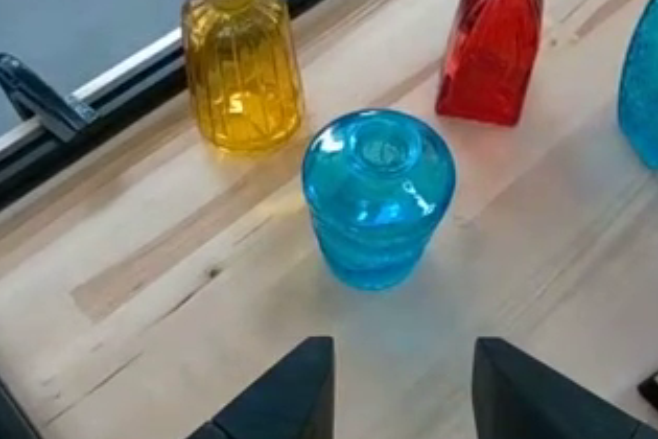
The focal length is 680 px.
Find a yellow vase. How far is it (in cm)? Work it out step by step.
Location: (247, 101)
Opposite edges: (187, 58), (290, 41)
Size in the image = √((290 − 187)² + (58 − 41)²) = 104 px
Real size ≈ 5.3 cm
Depth = focal length × real size / size in the image = 680 × 5.3 / 104 = 34.7 cm
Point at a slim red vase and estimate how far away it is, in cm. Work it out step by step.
Location: (498, 24)
Opposite edges: (457, 12), (539, 30)
Size in the image = √((539 − 457)² + (30 − 12)²) = 84 px
Real size ≈ 4.5 cm
Depth = focal length × real size / size in the image = 680 × 4.5 / 84 = 36.4 cm
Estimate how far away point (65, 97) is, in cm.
38.9
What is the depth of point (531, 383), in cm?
8.6
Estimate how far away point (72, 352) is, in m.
0.346
